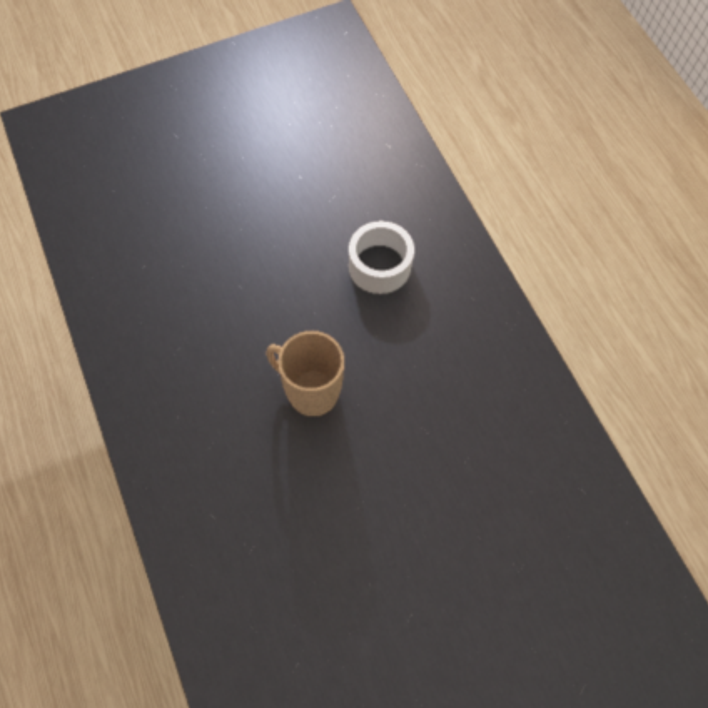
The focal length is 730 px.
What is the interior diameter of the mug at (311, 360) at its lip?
7.7 cm
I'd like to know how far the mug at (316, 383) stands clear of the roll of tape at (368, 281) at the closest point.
14.3 cm
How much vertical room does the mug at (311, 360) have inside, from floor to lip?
10.9 cm
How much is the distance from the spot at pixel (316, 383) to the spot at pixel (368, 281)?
17.2 cm
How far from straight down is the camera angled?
25°
